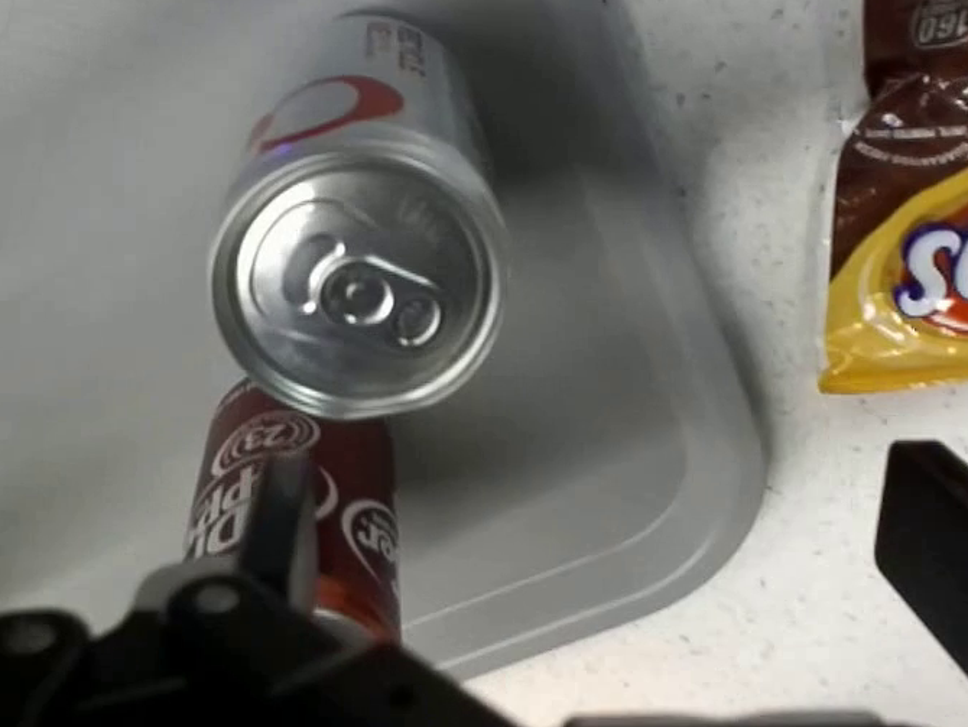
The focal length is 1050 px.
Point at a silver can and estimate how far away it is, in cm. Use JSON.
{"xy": [361, 242], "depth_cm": 17.7}
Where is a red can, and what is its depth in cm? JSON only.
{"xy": [265, 429], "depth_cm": 28.4}
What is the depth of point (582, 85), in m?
0.28
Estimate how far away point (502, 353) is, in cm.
31.9
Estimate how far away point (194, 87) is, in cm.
27.5
